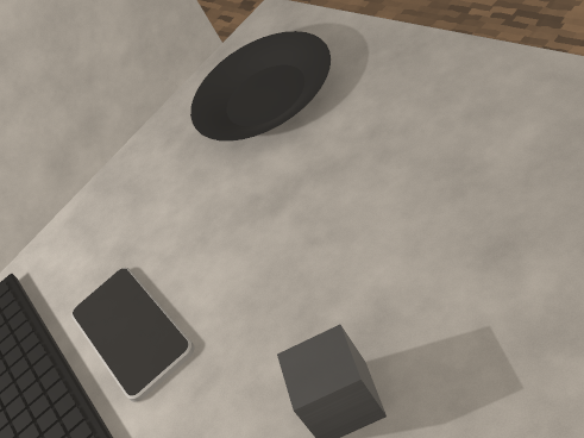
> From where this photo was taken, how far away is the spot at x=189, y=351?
74.3 cm
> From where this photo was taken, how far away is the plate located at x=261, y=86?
94.5 cm
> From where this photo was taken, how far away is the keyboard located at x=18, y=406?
76.8 cm
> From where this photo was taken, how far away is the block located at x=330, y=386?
61.0 cm
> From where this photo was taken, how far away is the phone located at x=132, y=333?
78.1 cm
